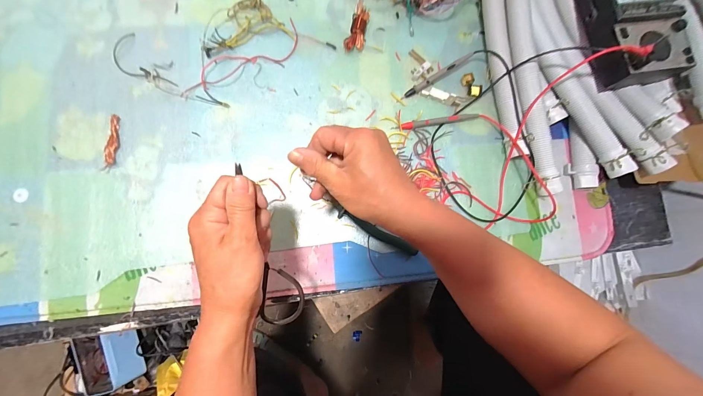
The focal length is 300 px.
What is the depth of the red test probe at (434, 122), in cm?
47.2
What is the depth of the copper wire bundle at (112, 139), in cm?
44.0
